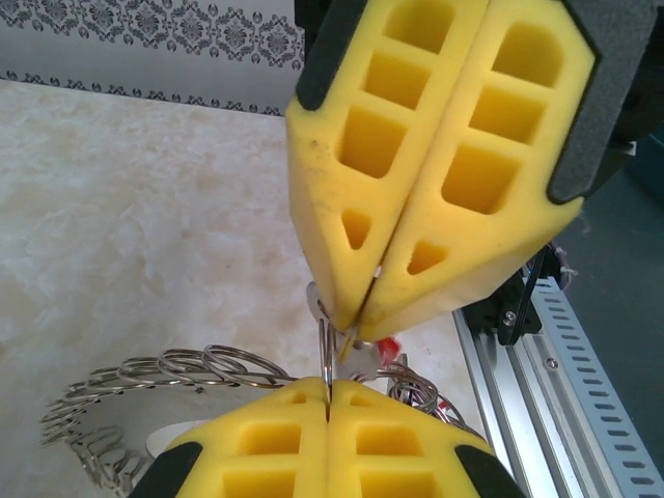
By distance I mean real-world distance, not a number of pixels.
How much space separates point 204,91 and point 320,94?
0.626 metres

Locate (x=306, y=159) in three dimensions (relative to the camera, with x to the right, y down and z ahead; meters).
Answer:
(-0.003, -0.016, 0.068)

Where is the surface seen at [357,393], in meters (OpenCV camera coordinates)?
(0.007, 0.029, 0.083)

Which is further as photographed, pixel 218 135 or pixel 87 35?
pixel 87 35

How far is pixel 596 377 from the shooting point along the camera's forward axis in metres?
0.355

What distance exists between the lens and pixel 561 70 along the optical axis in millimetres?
66

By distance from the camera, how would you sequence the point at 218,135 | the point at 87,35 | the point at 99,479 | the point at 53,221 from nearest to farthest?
the point at 99,479 → the point at 53,221 → the point at 218,135 → the point at 87,35

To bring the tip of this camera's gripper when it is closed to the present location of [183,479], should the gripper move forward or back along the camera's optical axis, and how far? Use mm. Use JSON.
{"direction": "back", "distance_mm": 38}

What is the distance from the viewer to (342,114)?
6.9cm

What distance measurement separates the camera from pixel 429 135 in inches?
2.63

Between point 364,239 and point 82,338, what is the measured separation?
12.27 inches

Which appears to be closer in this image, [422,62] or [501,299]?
[422,62]

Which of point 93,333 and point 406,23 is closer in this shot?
point 406,23

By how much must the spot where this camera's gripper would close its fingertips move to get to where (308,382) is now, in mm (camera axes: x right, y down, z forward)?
(-4, -7, -7)

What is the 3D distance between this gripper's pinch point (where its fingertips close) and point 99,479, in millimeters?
223

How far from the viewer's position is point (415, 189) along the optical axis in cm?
6.6

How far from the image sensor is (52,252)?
0.355 m

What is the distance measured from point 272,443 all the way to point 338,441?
15mm

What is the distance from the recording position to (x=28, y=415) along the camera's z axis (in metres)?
0.265

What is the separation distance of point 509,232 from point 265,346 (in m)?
0.285

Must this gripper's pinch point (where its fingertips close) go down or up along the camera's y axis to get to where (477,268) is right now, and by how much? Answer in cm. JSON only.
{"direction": "up", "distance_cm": 3.2}

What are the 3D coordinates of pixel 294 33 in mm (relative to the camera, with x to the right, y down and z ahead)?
(-43, -306, 568)

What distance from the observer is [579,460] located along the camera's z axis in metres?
0.303

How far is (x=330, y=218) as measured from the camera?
2.61 inches

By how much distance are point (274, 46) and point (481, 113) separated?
58.6 centimetres

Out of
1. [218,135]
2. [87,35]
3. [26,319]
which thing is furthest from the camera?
[87,35]

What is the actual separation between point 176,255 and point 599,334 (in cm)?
41.1
